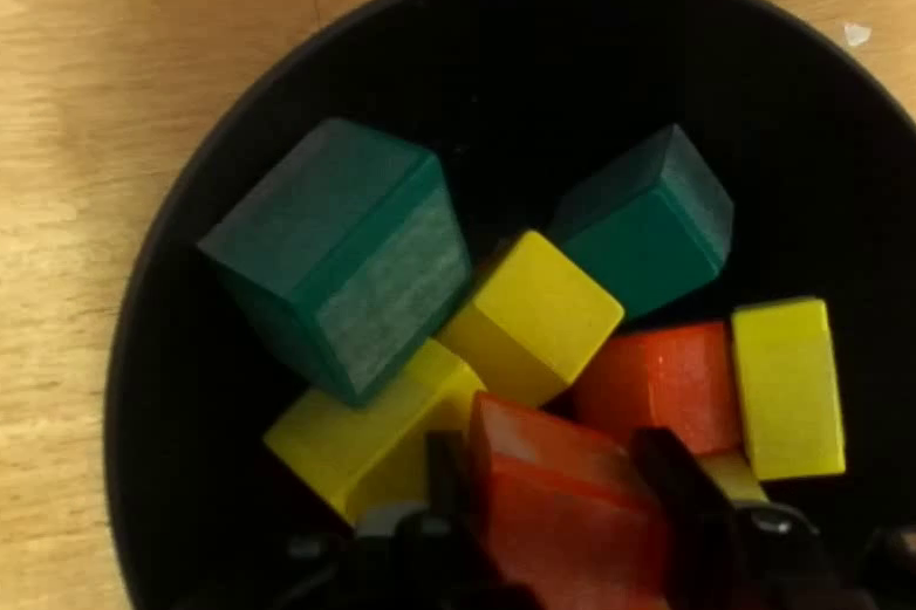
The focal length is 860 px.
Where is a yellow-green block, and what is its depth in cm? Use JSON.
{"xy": [781, 330], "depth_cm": 17.9}
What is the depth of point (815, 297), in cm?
17.7
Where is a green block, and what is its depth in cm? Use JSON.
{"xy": [339, 248], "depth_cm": 15.2}
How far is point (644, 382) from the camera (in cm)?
18.7
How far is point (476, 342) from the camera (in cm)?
18.2
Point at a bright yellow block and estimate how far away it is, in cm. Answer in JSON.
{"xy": [537, 319], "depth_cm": 18.0}
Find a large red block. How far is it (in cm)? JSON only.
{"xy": [656, 379], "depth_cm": 18.6}
